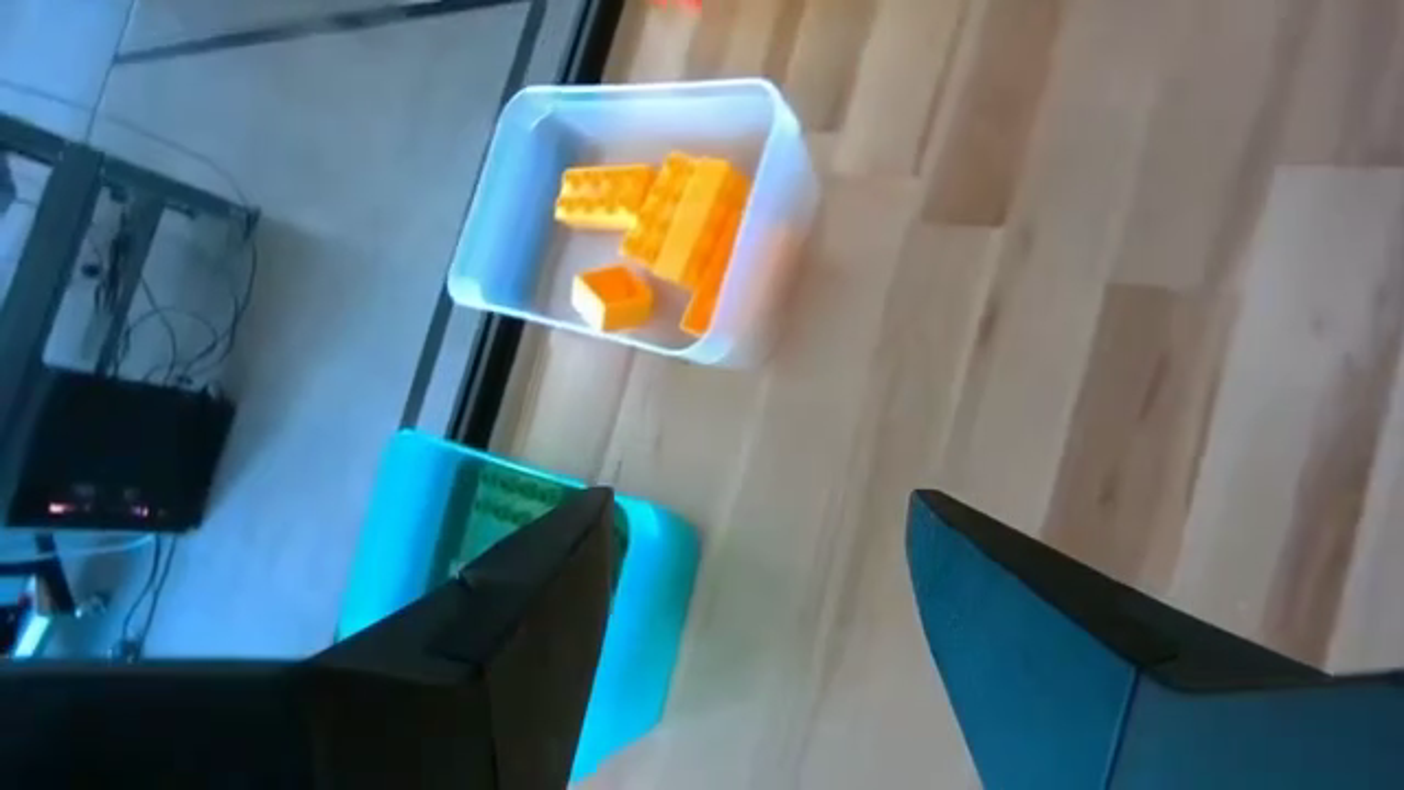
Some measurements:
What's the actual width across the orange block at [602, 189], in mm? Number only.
36
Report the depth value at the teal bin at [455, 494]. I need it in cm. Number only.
44
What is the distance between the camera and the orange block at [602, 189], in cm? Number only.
41
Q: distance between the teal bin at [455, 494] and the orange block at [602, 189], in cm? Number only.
21
